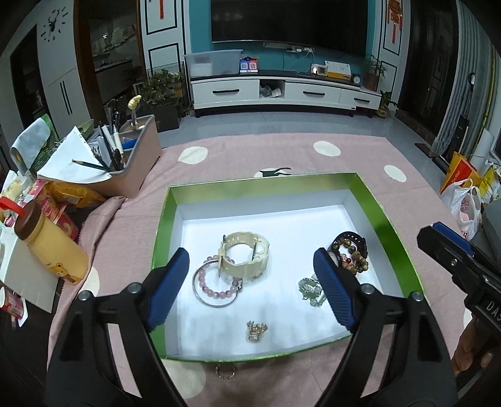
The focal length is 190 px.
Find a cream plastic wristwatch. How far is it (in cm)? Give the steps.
Position in the image: (251, 269)
Edge pixels: (218, 253), (268, 256)
Apparent span = √((268 - 218)² + (256 - 253)²) = 50 px
Real span ≈ 5.7 cm
Depth = focal length × real span / apparent span = 190 × 5.7 / 50 = 21.7 cm
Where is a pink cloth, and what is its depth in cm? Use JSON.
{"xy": [119, 234], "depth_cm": 26.8}
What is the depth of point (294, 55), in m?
1.551
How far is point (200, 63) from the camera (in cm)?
130.6
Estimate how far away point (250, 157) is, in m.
0.410
